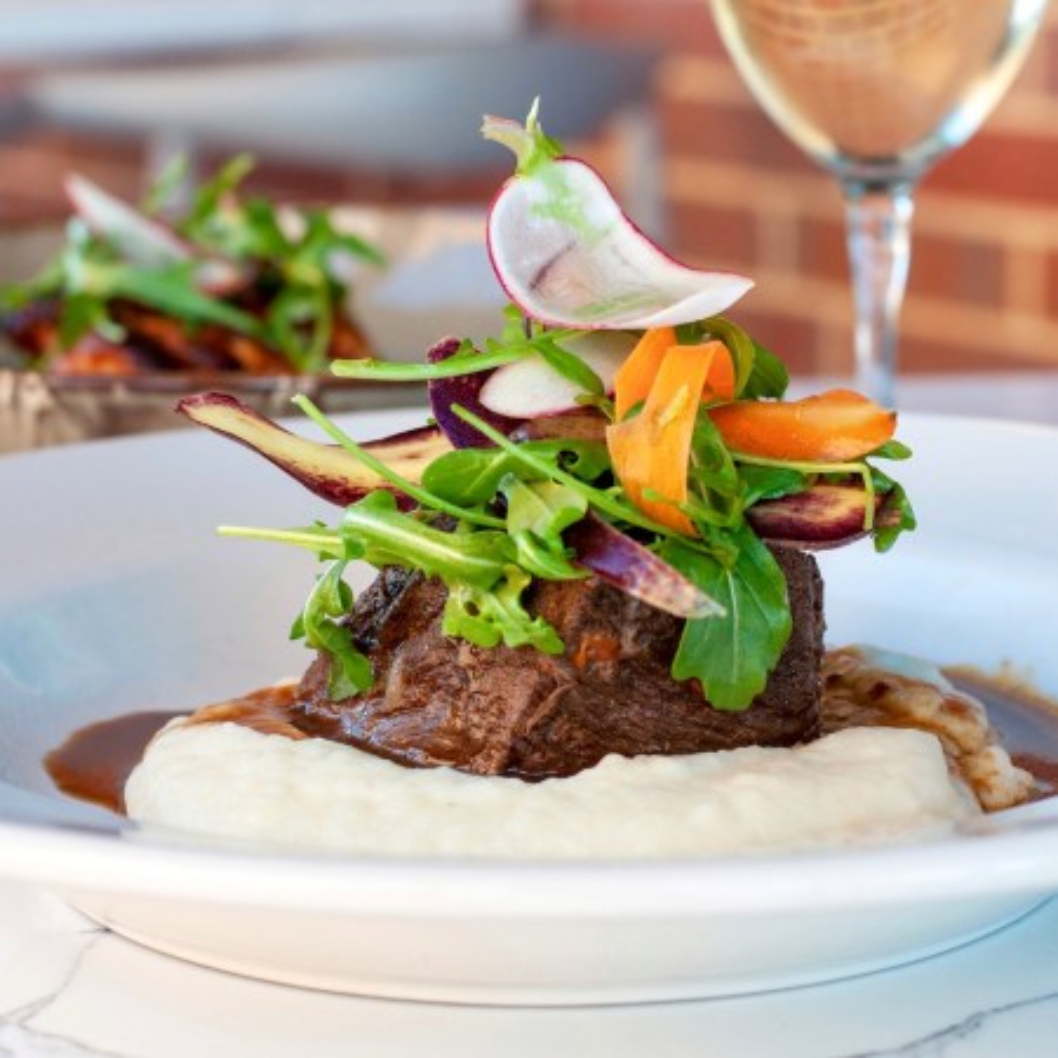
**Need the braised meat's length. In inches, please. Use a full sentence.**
From one end to the other, the braised meat is roughly 3.4 inches.

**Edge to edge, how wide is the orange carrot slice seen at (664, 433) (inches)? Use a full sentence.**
The physical width of the orange carrot slice seen at (664, 433) comes out to 0.5 inches.

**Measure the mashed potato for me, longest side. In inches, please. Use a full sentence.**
The estimate for the length of the mashed potato is 5.1 inches.

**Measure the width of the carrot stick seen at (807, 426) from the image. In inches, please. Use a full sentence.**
The span of the carrot stick seen at (807, 426) from edge to edge is 0.4 inches.

